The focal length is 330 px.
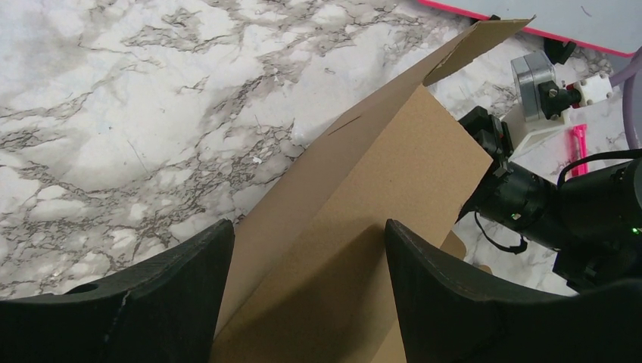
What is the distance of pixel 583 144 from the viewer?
1.635 feet

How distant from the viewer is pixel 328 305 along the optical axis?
14.0 cm

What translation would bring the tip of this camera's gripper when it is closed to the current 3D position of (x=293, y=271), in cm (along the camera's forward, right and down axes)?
(-1.2, -0.6, 1.7)

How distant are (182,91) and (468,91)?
13.75 inches

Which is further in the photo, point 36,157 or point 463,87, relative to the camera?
point 463,87

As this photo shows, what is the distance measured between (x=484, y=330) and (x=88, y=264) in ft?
0.969

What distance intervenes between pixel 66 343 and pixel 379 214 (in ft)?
0.397

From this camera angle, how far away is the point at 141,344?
7.3 centimetres

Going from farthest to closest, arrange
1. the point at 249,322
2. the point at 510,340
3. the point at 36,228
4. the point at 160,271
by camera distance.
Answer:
the point at 36,228 → the point at 249,322 → the point at 160,271 → the point at 510,340

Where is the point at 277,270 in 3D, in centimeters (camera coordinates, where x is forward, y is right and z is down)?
(13.5, -1.9, 3.5)

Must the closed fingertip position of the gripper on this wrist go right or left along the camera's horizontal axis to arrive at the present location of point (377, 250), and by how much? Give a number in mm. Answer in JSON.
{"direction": "right", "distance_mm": 32}

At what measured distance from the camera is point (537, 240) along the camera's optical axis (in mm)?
302

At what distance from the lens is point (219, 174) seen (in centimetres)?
30.2

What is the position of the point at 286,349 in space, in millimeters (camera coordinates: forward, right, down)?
(134, -15, 67)

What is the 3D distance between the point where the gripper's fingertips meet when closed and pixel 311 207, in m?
0.011

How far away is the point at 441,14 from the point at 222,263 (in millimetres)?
436

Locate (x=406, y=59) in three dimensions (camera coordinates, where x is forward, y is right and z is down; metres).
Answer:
(0.398, 0.100, -0.153)

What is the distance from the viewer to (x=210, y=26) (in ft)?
1.021

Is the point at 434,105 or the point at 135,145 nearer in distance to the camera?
the point at 434,105

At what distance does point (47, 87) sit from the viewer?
0.847 feet

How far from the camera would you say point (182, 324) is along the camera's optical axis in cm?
9.5

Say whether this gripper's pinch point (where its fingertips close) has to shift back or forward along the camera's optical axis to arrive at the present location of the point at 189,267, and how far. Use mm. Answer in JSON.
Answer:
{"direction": "back", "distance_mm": 50}

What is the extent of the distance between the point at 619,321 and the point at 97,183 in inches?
12.45

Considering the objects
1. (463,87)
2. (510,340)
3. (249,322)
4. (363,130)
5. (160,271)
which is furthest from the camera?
(463,87)

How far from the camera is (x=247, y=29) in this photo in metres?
0.325

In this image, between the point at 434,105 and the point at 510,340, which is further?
the point at 434,105

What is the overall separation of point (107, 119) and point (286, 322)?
24.3 cm
